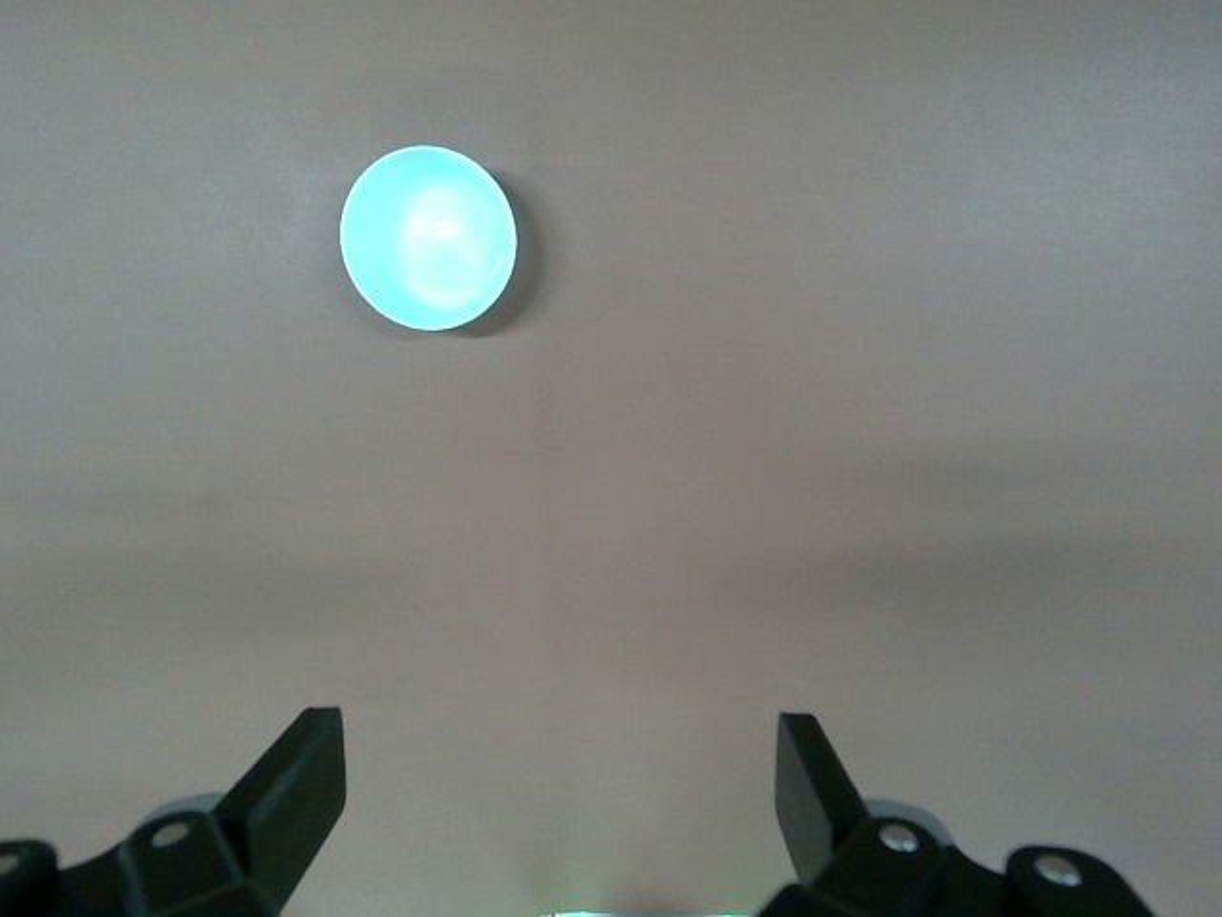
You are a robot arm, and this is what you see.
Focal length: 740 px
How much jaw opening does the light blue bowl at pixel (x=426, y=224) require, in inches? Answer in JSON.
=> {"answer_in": 4.7}
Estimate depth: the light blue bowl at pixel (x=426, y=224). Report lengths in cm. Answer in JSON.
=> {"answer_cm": 53.3}
